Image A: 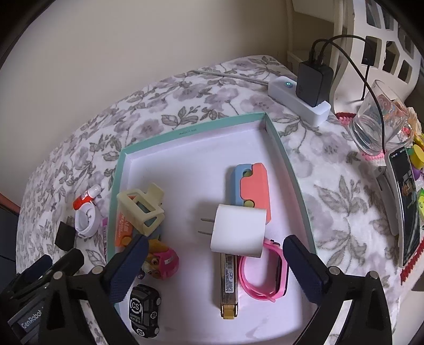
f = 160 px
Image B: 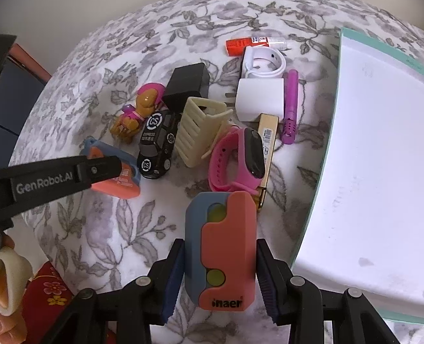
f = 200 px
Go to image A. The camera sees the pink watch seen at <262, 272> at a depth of 14 centimeters.
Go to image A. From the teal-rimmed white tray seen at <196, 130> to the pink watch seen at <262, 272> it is 20 centimeters.
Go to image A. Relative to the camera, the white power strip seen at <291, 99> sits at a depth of 23 centimeters.
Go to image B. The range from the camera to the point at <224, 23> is 26 centimeters.
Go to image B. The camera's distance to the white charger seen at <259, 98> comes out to 16 centimeters.
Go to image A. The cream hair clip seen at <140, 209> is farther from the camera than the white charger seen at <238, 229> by 3 centimeters.
